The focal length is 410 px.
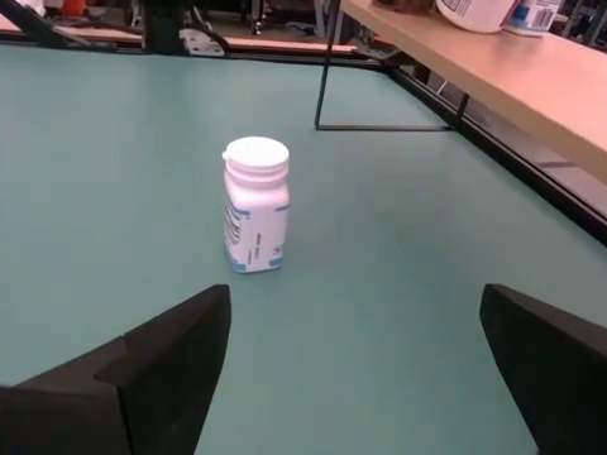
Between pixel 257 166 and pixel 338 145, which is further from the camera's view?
pixel 338 145

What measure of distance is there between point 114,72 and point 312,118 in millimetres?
261

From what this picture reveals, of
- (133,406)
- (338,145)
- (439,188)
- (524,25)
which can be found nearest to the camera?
(133,406)

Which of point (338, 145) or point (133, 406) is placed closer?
point (133, 406)

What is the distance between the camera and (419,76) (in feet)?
2.40

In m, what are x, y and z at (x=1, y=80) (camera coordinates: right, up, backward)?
(-0.341, 0.167, -0.469)

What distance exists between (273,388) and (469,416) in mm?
110

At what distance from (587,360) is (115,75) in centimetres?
58.1

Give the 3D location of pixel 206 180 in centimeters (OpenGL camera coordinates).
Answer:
(-8.7, 4.3, -37.1)

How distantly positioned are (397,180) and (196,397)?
36.7cm

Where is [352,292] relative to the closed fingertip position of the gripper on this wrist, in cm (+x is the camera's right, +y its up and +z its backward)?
(2.0, -2.7, -17.7)

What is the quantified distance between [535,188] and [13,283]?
477 mm

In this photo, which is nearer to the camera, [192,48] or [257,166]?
[257,166]

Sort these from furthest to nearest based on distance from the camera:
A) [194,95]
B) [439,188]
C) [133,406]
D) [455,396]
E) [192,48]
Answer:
[192,48], [194,95], [439,188], [455,396], [133,406]

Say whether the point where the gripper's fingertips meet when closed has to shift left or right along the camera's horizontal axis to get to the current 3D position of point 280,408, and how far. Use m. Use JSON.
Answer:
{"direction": "left", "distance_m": 0.026}

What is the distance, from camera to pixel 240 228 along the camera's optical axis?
260 mm

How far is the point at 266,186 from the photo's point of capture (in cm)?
25.1

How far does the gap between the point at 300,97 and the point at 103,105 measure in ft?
0.79

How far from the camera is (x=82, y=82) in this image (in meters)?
0.49

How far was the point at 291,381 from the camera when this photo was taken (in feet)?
0.74

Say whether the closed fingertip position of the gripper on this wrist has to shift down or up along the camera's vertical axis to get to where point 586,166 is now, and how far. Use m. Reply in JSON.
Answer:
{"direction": "up", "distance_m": 0.046}

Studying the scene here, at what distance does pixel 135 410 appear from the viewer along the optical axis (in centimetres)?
6.3

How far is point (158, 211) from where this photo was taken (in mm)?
326

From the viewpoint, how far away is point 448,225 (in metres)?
0.37

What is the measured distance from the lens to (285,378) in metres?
0.23

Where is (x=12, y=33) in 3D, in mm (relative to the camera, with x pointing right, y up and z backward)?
(-385, 257, -547)

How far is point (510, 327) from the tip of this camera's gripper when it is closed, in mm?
38
